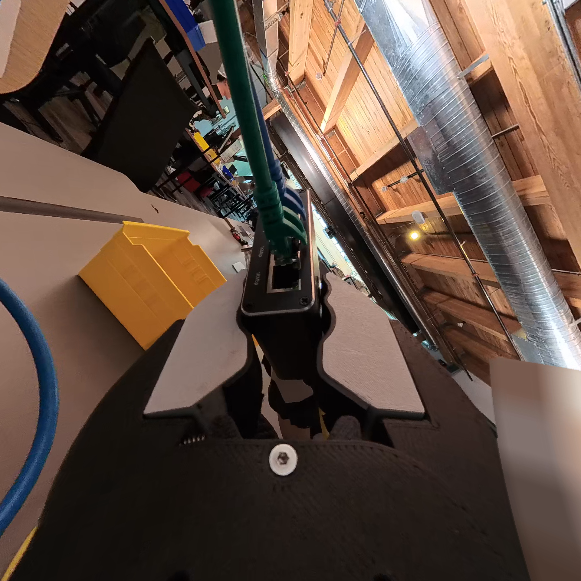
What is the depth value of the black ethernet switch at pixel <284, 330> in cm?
10 cm
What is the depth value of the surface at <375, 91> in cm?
293 cm
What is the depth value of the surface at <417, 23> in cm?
181 cm
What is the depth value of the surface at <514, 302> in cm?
266 cm
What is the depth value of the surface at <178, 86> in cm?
84 cm
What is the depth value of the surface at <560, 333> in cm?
243 cm
